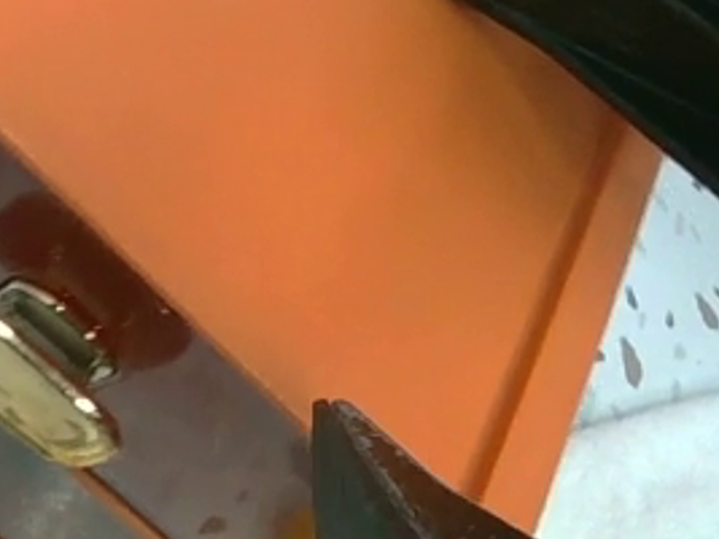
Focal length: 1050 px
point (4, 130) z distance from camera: 5.5 inches
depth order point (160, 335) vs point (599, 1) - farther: point (599, 1)
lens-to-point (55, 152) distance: 5.7 inches
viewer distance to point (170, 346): 6.3 inches
